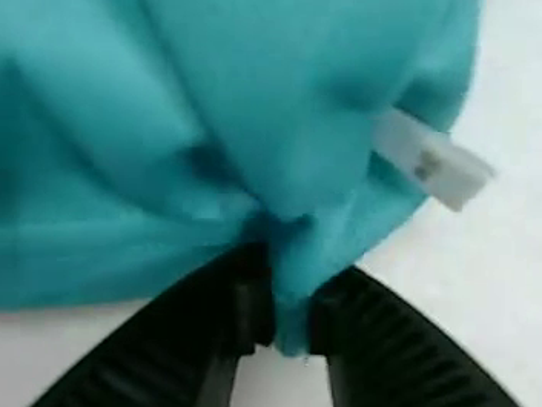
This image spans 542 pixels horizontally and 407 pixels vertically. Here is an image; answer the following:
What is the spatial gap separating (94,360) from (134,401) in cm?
1.1

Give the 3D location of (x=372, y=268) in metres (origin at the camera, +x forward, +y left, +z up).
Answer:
(0.126, -0.018, -0.012)

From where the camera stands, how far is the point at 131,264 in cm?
12.6

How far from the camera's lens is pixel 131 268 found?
4.98 inches

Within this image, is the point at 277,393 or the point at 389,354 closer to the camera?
the point at 389,354

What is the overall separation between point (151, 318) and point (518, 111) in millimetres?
67

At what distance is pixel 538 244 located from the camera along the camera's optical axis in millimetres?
123

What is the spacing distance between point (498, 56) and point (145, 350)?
70mm

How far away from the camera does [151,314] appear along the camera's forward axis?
111 mm

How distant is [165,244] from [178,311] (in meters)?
0.016

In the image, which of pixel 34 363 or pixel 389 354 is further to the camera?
pixel 34 363

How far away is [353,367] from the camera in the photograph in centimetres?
10.1

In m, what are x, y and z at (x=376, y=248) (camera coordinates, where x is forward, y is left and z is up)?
(0.124, -0.019, -0.008)

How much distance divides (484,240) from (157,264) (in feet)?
0.192

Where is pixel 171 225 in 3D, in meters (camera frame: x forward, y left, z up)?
(0.121, 0.017, -0.004)

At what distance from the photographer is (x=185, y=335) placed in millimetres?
107

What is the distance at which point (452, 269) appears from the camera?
12.6 centimetres

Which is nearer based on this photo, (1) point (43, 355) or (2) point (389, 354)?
(2) point (389, 354)

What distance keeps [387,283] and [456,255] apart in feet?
0.044

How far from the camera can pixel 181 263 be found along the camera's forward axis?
0.419 feet

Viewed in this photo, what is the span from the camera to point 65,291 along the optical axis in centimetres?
12.8
